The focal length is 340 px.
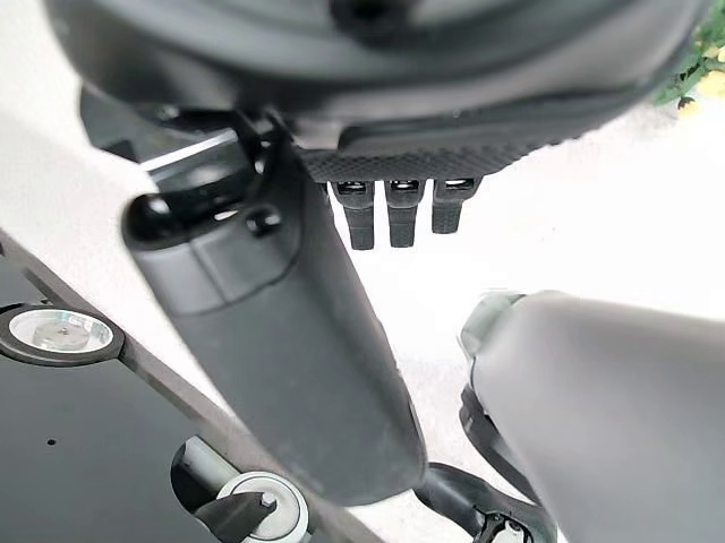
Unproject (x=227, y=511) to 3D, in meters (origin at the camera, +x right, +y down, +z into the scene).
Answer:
(-0.185, 0.319, 0.472)

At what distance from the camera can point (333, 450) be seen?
3.01 inches

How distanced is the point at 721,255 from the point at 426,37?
19.12 inches

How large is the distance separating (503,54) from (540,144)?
2.5 centimetres

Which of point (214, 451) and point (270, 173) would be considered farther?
point (214, 451)

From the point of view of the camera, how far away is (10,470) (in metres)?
0.394

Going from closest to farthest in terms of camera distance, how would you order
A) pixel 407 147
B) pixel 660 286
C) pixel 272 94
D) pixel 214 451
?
1. pixel 272 94
2. pixel 407 147
3. pixel 660 286
4. pixel 214 451

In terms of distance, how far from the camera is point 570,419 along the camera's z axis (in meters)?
0.091

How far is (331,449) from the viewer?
0.249ft

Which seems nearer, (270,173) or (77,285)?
(270,173)

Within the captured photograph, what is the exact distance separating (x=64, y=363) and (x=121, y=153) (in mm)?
738

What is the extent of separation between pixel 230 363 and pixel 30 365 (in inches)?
28.42

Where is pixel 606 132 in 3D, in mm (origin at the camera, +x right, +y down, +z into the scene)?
(284, -173, 394)

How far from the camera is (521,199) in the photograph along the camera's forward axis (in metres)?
0.422

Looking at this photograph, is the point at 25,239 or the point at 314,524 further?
the point at 25,239

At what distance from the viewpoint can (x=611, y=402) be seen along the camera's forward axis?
0.084 metres

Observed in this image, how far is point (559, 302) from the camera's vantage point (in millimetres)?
111

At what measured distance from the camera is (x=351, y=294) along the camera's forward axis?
6.8 centimetres

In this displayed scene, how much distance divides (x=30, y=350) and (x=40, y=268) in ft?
0.842

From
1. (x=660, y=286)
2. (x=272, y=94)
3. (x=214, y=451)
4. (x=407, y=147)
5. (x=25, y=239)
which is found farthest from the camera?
(x=25, y=239)

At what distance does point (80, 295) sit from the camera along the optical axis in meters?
0.695

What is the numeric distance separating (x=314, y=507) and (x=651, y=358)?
0.539 m

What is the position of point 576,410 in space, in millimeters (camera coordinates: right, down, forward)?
(57, 34, 90)
